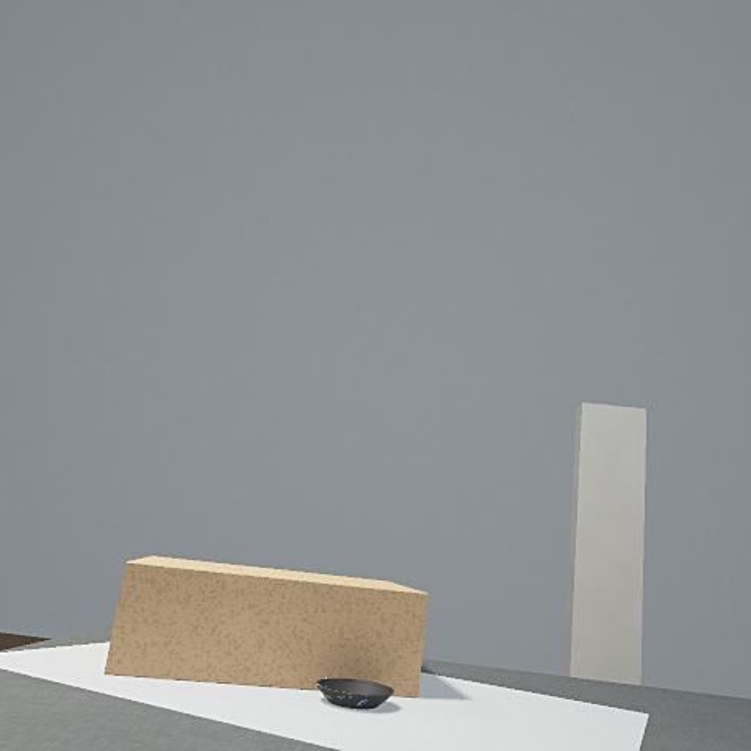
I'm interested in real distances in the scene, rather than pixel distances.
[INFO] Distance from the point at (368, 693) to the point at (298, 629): 67mm
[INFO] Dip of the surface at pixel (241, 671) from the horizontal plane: 90°
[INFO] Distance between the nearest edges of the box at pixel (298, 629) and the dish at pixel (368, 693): 5mm
